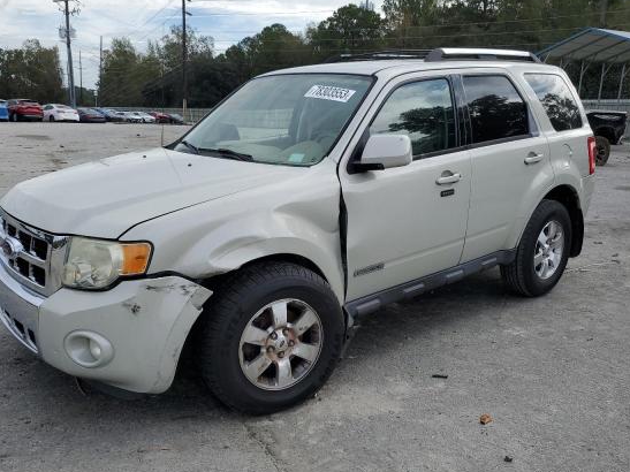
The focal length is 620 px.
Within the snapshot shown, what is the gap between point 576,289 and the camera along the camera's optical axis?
5373mm

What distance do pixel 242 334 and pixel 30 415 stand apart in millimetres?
1190

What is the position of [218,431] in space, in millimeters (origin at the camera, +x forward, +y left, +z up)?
(3017, 476, -960)

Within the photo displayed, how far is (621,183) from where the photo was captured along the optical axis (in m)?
12.3

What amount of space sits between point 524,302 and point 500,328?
67cm

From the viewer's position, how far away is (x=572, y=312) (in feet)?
15.8

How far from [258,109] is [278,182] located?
3.69 ft

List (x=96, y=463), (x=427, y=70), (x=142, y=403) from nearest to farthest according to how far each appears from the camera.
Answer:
(x=96, y=463) < (x=142, y=403) < (x=427, y=70)

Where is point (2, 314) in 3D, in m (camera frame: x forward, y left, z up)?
(3.21, 1.65, -0.42)

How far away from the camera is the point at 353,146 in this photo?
137 inches

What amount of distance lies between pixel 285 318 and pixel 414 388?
946 mm

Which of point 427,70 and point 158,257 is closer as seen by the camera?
point 158,257

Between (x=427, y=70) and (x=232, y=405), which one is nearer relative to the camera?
(x=232, y=405)

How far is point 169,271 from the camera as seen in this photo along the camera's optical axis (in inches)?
109

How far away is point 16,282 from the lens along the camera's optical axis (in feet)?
10.1

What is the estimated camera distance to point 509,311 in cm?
481

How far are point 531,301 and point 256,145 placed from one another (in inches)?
105

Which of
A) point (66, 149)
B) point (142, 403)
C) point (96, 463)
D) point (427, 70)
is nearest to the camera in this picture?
point (96, 463)

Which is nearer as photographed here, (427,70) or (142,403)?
(142,403)

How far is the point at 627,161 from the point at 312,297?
52.2 ft

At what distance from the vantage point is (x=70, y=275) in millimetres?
2758

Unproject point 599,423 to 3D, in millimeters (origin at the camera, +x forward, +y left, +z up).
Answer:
(3187, -1445, -952)

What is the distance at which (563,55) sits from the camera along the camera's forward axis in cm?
2352
